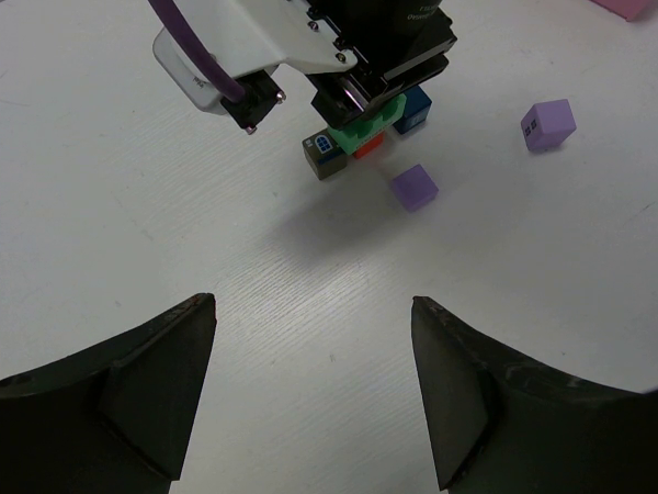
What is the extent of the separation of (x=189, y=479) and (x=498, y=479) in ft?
1.080

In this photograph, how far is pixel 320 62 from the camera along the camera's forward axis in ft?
0.638

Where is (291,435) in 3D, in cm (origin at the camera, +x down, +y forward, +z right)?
(15.0, 33.9, -3.0)

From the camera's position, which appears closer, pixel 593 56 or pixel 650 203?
pixel 650 203

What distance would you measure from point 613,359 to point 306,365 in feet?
0.816

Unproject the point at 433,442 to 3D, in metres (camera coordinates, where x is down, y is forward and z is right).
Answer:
(0.054, 0.117, 0.029)

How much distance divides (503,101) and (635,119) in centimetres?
11.9

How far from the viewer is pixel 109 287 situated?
37.3cm

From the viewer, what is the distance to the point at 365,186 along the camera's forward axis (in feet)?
1.271

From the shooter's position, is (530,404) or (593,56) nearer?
(530,404)

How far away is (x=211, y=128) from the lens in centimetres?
40.6

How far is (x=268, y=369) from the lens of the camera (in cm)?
35.2

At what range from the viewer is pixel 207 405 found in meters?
0.346

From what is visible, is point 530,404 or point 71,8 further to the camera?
point 71,8

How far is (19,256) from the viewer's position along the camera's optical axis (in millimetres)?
383

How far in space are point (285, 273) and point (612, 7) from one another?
0.402 m

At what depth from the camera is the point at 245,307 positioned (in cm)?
36.5

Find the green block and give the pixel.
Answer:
(362, 127)
